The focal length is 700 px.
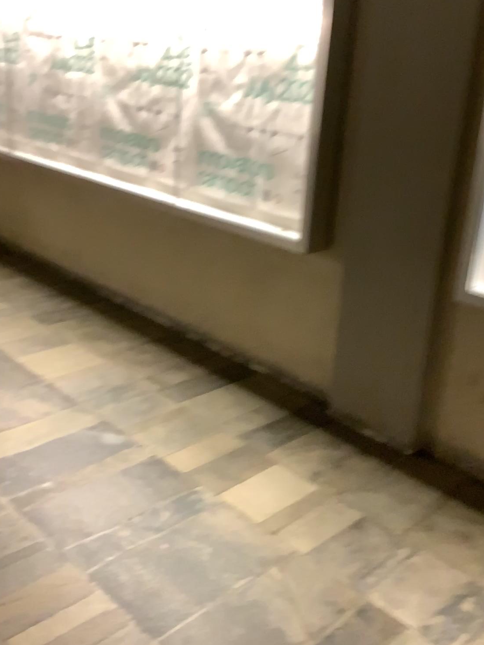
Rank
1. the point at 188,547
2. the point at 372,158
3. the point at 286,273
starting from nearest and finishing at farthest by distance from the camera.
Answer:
1. the point at 188,547
2. the point at 372,158
3. the point at 286,273

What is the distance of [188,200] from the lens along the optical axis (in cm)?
368

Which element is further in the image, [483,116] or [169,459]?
[169,459]

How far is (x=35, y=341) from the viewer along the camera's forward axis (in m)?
3.88

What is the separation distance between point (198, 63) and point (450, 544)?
2457 mm

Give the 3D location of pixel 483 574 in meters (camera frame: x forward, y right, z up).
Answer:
(2.30, 0.78, -0.82)

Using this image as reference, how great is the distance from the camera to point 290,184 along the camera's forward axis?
317 cm

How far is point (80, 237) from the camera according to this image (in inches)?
179

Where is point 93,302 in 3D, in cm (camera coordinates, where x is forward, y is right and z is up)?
(453, -95, 13)

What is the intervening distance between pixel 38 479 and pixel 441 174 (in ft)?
6.16

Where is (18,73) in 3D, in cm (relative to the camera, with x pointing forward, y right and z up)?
(462, -148, 165)

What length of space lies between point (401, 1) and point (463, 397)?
153 cm

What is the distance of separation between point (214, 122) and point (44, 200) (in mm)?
1805

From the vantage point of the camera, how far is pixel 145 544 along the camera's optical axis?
7.71ft

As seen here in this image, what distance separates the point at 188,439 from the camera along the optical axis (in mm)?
3012

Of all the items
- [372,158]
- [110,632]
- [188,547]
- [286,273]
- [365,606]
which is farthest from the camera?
[286,273]

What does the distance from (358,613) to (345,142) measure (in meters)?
1.81

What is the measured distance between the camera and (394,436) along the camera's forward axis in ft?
9.68

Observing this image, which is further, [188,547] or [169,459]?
[169,459]

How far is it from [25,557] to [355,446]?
1.42 meters

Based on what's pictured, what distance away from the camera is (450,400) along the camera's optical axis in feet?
9.26

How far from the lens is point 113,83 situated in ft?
12.9

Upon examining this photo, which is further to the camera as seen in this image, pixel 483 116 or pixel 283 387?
pixel 283 387
